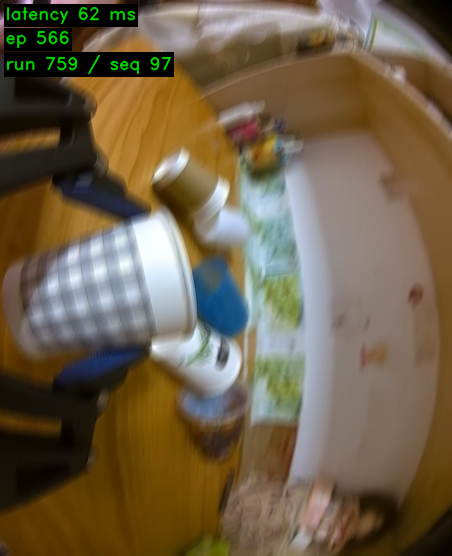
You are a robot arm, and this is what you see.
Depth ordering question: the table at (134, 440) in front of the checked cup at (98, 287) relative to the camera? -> no
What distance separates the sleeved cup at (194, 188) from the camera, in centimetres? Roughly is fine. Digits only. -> 25
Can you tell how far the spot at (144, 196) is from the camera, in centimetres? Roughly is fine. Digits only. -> 24
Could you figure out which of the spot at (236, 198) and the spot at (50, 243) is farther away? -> spot at (236, 198)
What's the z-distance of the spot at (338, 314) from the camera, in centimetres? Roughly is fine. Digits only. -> 43
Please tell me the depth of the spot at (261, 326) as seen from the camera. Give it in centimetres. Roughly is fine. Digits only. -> 51
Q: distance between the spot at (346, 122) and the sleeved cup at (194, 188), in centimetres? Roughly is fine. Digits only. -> 61
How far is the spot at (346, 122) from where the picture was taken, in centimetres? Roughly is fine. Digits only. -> 48
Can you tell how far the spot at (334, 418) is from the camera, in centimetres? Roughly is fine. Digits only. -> 36
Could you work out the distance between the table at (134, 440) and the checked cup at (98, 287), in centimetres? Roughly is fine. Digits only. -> 19
